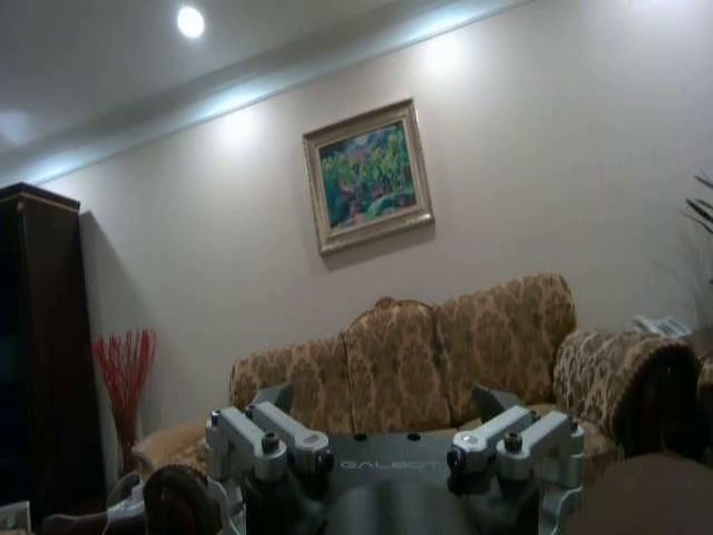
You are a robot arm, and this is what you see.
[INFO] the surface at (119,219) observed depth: 2.78m
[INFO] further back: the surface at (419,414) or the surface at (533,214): the surface at (533,214)
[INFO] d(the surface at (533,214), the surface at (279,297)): 1.77m
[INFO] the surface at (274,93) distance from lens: 2.68m
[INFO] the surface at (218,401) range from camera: 2.49m
